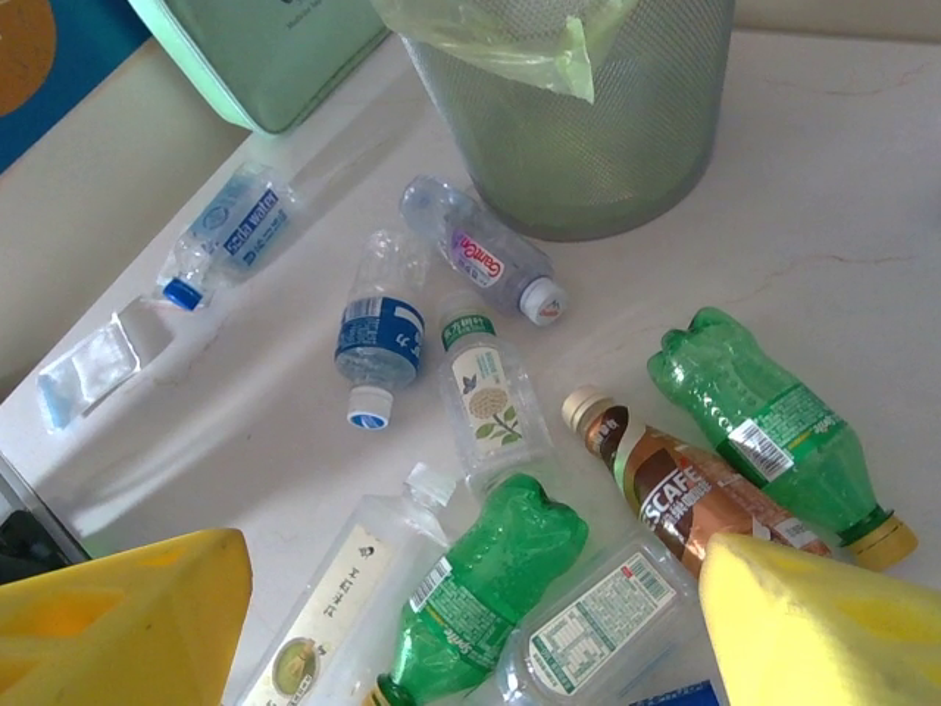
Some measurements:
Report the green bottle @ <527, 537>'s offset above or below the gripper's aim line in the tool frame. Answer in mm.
159mm down
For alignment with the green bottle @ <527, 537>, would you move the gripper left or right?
Right
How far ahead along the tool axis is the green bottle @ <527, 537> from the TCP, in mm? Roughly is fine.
167mm
